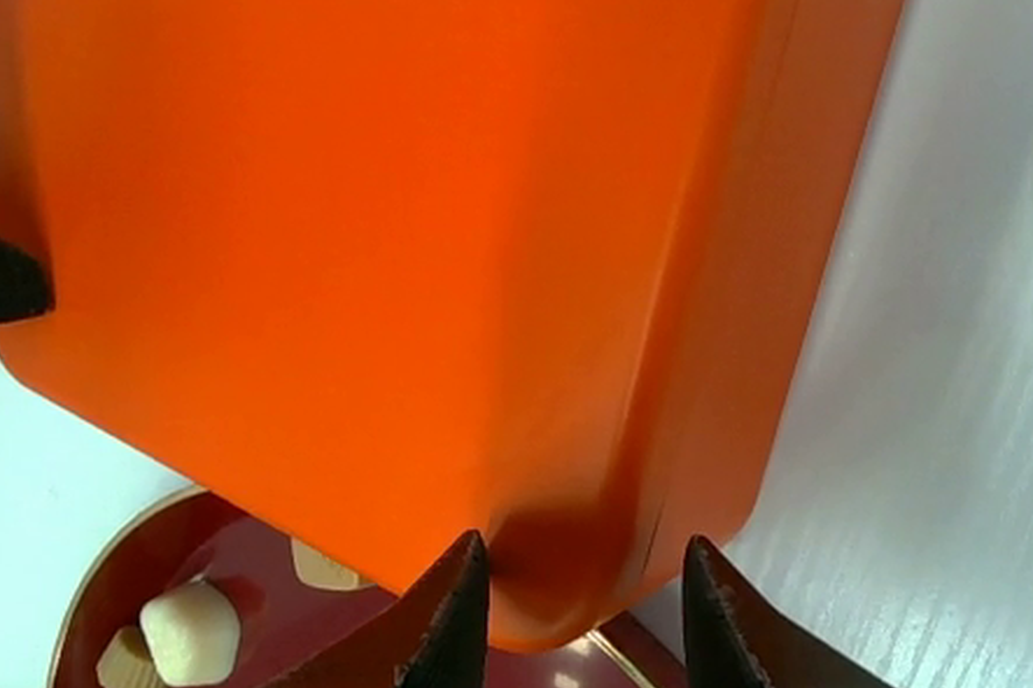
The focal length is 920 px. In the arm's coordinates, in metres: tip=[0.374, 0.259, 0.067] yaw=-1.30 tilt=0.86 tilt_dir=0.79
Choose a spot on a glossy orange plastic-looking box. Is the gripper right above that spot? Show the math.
Glossy orange plastic-looking box: pixel (427, 206)
Going straight down, the gripper lands at: (588, 561)
Error right in the image ≈ -0.025 m
Error up in the image ≈ 0.057 m
Image right, in the arm's axes = (cos(yaw), sin(yaw)) = (cos(-1.30), sin(-1.30)) = (0.267, -0.964)
Image up, in the arm's axes = (-sin(yaw), cos(yaw)) = (0.964, 0.267)
Move = error right * image right + error up * image up = -0.025 * (0.267, -0.964) + 0.057 * (0.964, 0.267) = (0.048, 0.039) m
Target = tip + move = (0.374, 0.259) + (0.048, 0.039) = (0.422, 0.298) m
Length of the move = sqrt(0.048^2 + 0.039^2) = 0.062 m
Lined up (within 0.02 m)? 0.062 >= 0.02, so no
